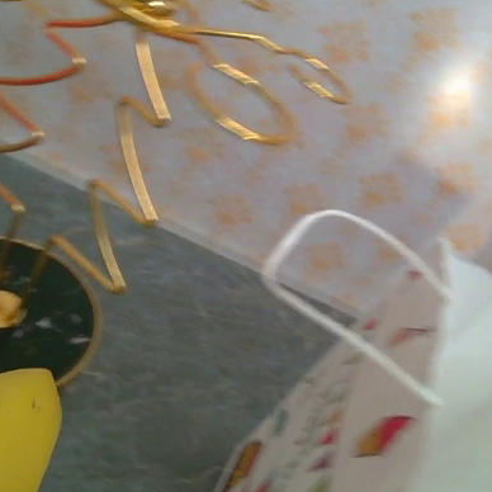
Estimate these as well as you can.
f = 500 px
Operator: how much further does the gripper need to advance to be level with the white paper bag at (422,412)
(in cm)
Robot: Still 6.2 centimeters.
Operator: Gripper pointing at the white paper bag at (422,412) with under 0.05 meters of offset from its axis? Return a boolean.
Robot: False
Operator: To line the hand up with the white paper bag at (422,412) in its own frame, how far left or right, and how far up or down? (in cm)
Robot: Go 4.3 centimeters to the right and 7.5 centimeters down.
